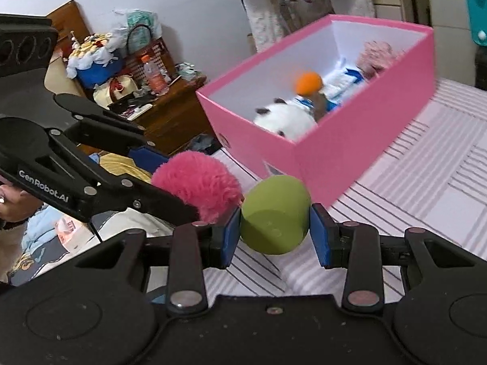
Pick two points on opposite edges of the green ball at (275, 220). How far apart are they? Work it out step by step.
True span ≈ 4.0 cm
Opposite edges: (273, 254), (278, 175)
Span in pixels = √((278 - 273)² + (254 - 175)²) = 79 px
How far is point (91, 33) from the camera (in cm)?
112.5
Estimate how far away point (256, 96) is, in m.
0.460
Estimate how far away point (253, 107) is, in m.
0.464
